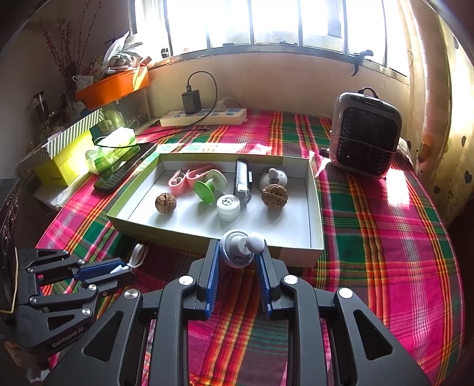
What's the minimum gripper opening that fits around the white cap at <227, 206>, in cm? 2.6 centimetres
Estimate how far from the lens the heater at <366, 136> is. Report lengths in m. 0.209 metres
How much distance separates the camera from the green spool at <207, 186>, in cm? 21.5 centimetres
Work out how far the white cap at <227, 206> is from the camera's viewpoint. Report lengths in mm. 205 millimetres
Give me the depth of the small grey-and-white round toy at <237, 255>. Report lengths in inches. 4.3 inches
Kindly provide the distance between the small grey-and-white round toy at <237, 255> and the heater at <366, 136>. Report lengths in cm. 25.3 centimetres
